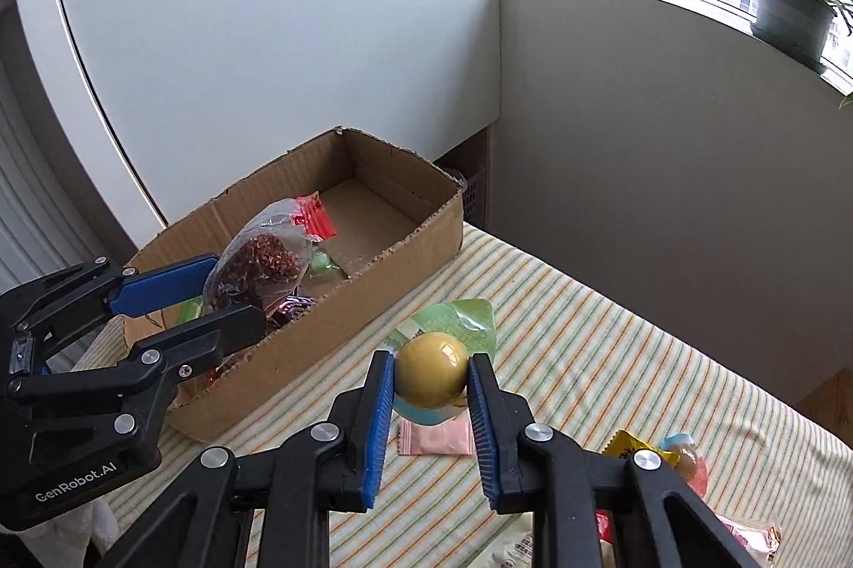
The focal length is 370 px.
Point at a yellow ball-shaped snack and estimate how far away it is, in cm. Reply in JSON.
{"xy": [432, 360], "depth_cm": 11.6}
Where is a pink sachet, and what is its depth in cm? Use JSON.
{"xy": [452, 437], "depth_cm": 19.9}
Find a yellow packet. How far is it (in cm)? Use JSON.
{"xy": [623, 445], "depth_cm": 17.1}
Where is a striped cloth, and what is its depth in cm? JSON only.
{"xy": [594, 370], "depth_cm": 21.8}
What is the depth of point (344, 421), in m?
0.086
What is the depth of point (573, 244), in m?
0.773
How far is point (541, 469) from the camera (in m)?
0.069
